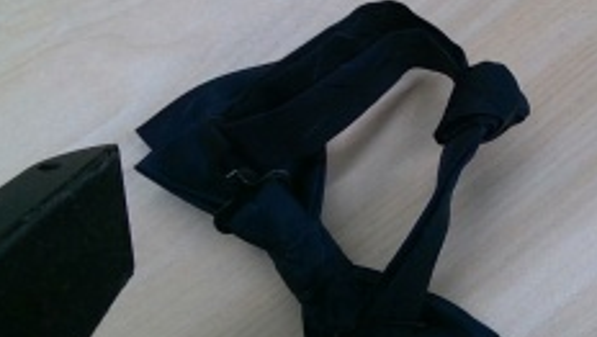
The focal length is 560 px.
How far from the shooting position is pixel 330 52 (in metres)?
0.153

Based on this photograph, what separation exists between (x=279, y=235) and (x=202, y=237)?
0.095ft

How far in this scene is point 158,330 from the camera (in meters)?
0.162

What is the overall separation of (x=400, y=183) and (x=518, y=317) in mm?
51

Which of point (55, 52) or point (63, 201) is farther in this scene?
point (55, 52)

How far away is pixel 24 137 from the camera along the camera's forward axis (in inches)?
6.87

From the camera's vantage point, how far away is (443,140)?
13.6 centimetres

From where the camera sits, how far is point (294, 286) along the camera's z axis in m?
0.149

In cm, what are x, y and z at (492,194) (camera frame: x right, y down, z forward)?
(5.8, 0.8, 16.0)

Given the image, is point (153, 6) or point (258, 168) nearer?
point (258, 168)

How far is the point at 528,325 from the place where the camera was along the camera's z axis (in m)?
0.153

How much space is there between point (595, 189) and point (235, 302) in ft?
0.364

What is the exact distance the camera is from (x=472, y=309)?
15.5cm

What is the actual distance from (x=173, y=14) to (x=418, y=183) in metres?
0.091

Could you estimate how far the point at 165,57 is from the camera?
0.575 feet

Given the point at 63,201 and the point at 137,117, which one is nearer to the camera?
the point at 63,201

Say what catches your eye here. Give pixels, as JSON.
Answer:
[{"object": "dark navy bow tie", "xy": [346, 243]}]

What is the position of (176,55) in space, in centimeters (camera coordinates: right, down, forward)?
(-3.6, -3.4, 17.5)
